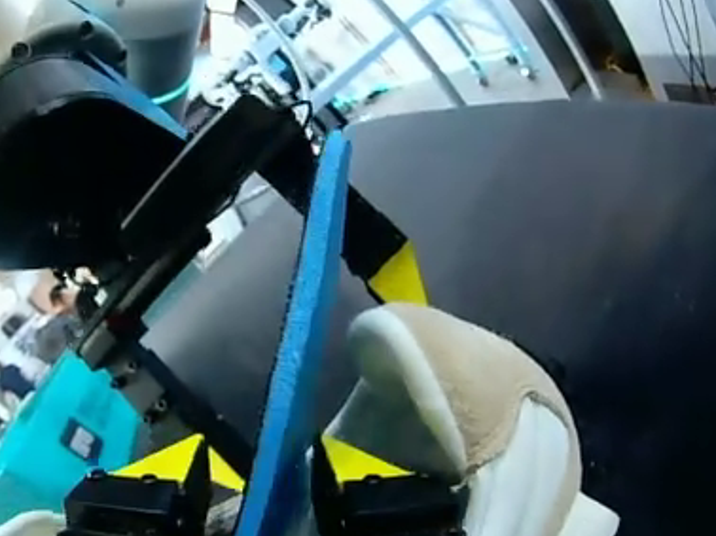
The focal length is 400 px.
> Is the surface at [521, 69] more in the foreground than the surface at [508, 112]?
no
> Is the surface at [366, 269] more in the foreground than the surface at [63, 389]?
yes
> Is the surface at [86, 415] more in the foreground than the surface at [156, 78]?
no
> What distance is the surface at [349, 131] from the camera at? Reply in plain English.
Depth: 874 mm.
